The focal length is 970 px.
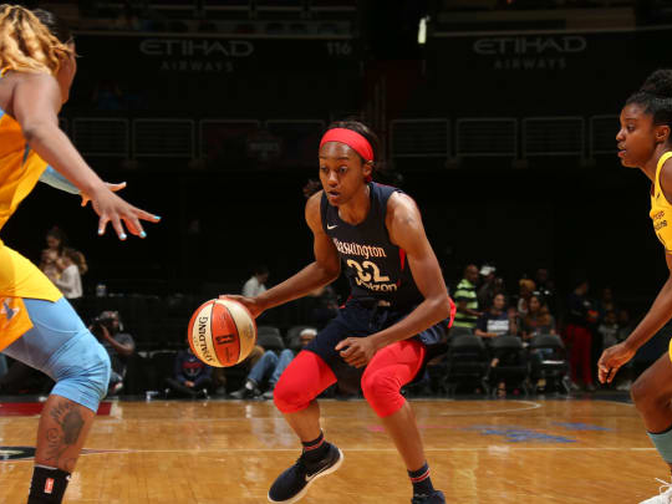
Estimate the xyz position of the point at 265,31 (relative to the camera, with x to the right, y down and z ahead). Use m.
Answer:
(-1.44, -4.50, 19.91)

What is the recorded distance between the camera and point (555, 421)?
9.52 meters

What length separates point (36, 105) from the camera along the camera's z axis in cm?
294

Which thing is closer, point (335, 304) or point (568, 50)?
point (335, 304)

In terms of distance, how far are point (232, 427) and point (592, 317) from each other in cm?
761

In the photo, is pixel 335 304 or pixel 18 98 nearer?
pixel 18 98

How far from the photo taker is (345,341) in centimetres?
399

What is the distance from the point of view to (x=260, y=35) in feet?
65.2

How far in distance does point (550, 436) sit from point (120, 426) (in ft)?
12.6

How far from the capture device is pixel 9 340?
3.03m

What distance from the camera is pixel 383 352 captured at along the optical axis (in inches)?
173

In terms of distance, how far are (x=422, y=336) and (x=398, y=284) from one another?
0.92 feet

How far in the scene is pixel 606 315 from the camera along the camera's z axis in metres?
15.9

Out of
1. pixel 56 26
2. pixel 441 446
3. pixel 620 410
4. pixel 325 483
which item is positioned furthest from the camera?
pixel 620 410

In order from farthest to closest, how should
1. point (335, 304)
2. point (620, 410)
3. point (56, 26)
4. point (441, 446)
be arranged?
1. point (335, 304)
2. point (620, 410)
3. point (441, 446)
4. point (56, 26)

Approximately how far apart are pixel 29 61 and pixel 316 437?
218 centimetres

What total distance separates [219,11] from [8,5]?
17.7 metres

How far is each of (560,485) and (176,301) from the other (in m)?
9.65

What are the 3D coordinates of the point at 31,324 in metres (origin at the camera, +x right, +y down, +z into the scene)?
(-0.95, 0.23, 3.06)

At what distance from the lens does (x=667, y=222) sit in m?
4.25

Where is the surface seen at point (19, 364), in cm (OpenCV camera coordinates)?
(-384, 136, 1187)

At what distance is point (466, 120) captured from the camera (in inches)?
760

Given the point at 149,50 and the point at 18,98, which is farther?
the point at 149,50
